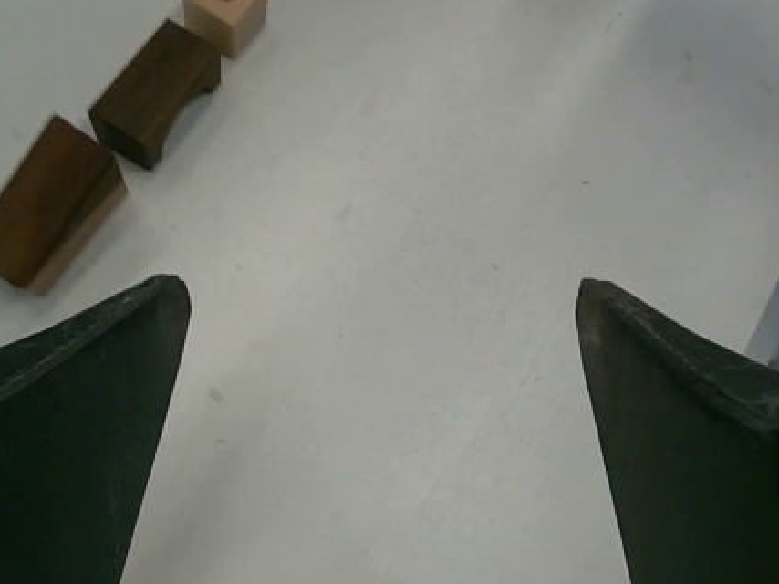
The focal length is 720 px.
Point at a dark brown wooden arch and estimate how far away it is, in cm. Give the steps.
Pixel: (157, 93)
Opposite edges: (124, 67), (181, 112)
Size in the image = √((181 - 124)² + (112 - 67)²) = 73 px
Actual size ≈ 3.2 cm
Distance = focal length · actual size / size in the image = 720 · 3.2 / 73 = 31.6 cm
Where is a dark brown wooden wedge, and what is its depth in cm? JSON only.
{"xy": [44, 207], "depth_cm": 27.6}
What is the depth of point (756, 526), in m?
0.074
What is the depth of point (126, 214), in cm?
32.5
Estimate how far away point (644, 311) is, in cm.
12.1
